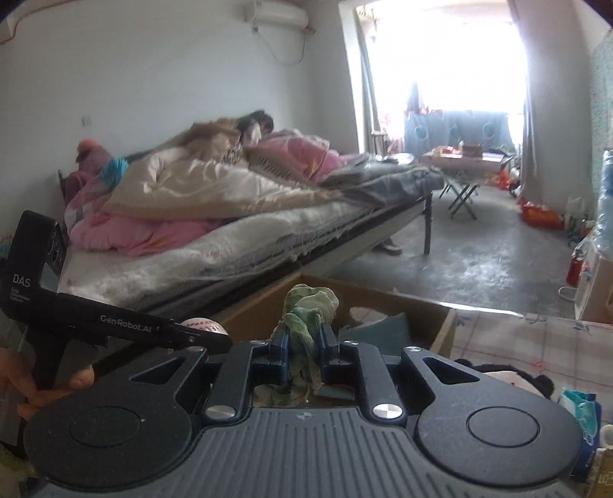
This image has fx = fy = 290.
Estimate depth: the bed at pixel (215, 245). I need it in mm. 632 mm
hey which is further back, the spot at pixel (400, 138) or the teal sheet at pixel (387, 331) the spot at pixel (400, 138)
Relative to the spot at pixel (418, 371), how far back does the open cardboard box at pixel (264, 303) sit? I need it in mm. 363 mm
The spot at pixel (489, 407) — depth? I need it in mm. 56 mm
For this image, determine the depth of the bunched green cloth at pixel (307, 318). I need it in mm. 139 mm
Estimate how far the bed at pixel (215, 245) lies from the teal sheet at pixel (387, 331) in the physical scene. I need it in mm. 426 mm
